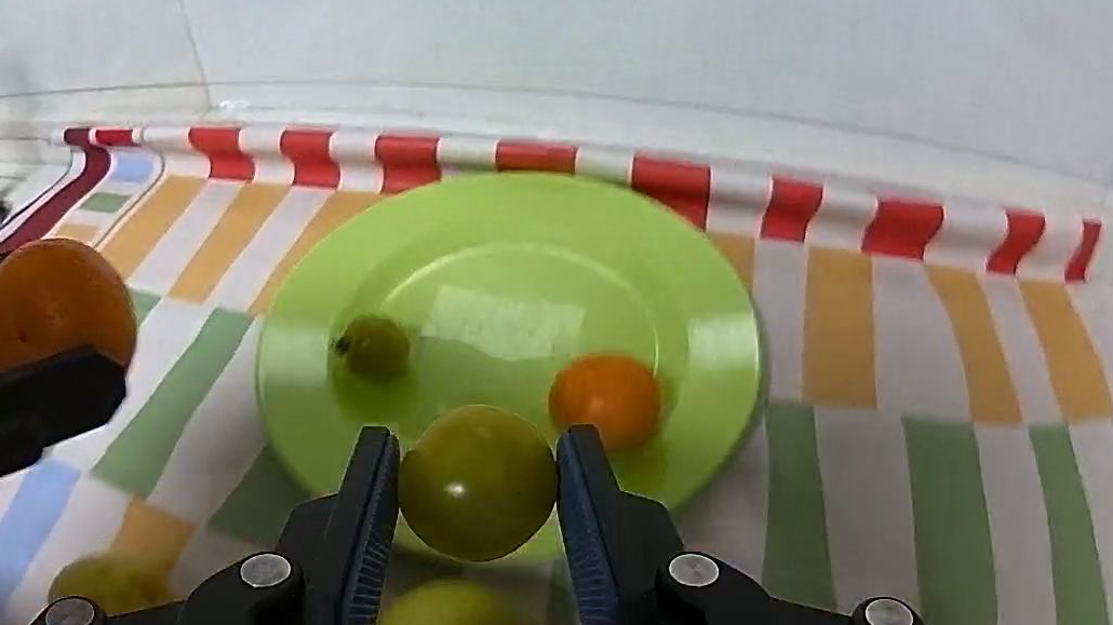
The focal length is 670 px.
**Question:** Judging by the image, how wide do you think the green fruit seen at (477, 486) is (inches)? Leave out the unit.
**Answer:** 1.0

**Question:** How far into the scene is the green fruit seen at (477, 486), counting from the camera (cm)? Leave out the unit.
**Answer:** 10.7

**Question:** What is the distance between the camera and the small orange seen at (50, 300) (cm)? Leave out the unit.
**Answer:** 11.6

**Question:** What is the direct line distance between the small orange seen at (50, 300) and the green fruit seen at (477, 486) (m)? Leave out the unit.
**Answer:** 0.092

